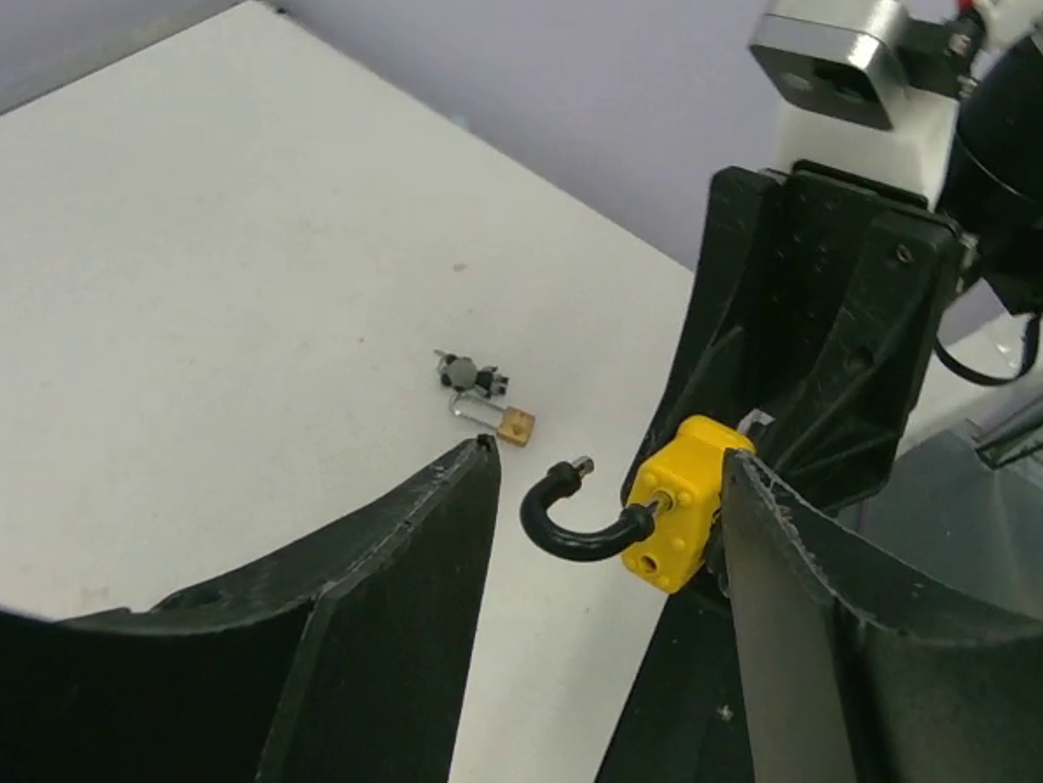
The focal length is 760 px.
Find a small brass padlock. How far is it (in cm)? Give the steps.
Location: (514, 420)
Endpoints: (453, 395), (531, 434)
Size in pixels = √((531 - 453)² + (434 - 395)²) = 87 px
True size ≈ 7.6 cm
Depth = focal length × true size / size in pixels = 760 × 7.6 / 87 = 66.4 cm
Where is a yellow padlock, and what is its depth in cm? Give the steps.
Location: (680, 478)
Endpoints: (641, 578), (714, 421)
Size in pixels = √((714 - 641)² + (578 - 421)²) = 173 px
True size ≈ 5.5 cm
Depth = focal length × true size / size in pixels = 760 × 5.5 / 173 = 24.2 cm
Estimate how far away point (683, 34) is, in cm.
75.0
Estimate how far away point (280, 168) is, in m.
0.72
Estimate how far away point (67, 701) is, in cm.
4.3
